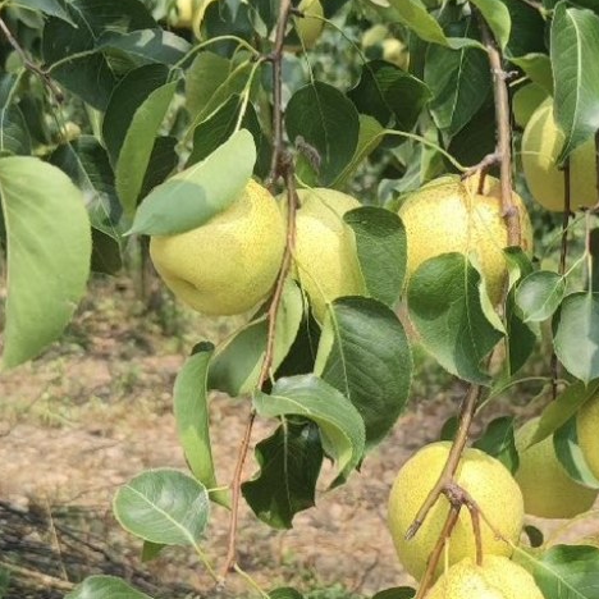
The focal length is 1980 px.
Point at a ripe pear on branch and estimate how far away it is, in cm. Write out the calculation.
Position in the image: (225, 255)
Edges: (174, 293), (284, 209)
Apparent span = sqrt((284 - 174)**2 + (293 - 209)**2) = 138 px
Real span ~ 7.2 cm
Distance from the camera = focal length * real span / apparent span = 1980 * 7.2 / 138 = 103.3 cm
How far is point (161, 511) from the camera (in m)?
0.949
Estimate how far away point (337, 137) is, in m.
1.137
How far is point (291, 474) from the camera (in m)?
1.076
